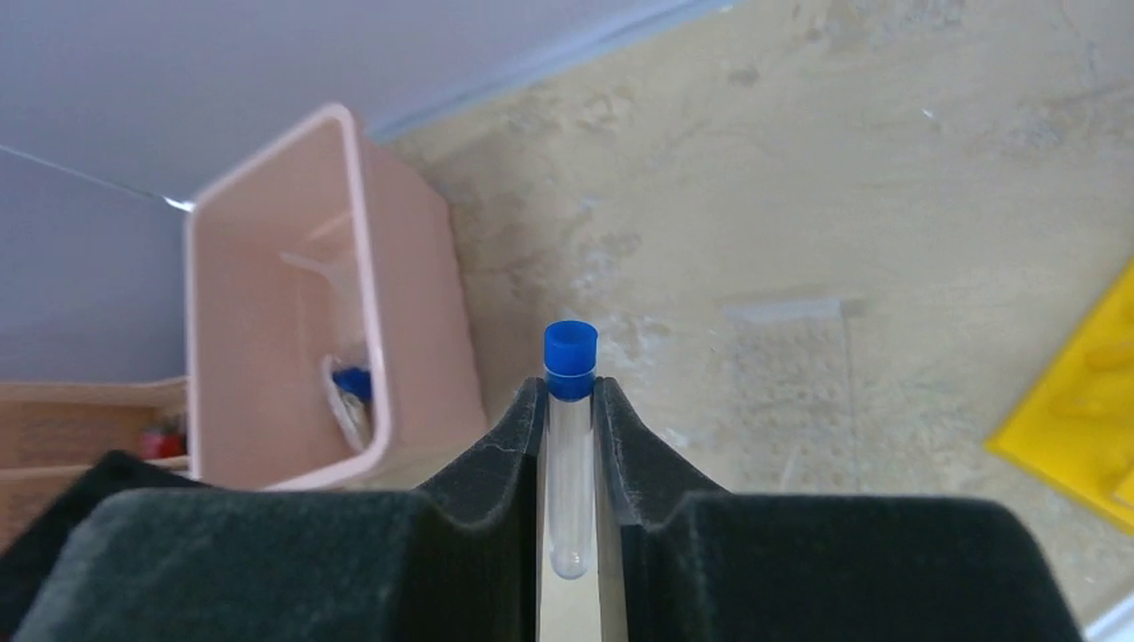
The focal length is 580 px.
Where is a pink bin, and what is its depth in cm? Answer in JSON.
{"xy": [324, 277], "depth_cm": 61.3}
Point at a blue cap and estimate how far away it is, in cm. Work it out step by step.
Position in the image: (569, 335)
Edge pixels: (571, 320), (571, 400)
Size in pixels = 400 - 320 = 80 px
Actual size ~ 1.9 cm
Distance = focal length * actual size / size in pixels = 580 * 1.9 / 80 = 13.8 cm
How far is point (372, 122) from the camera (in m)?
0.631
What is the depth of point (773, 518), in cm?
3.4
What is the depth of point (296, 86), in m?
0.570
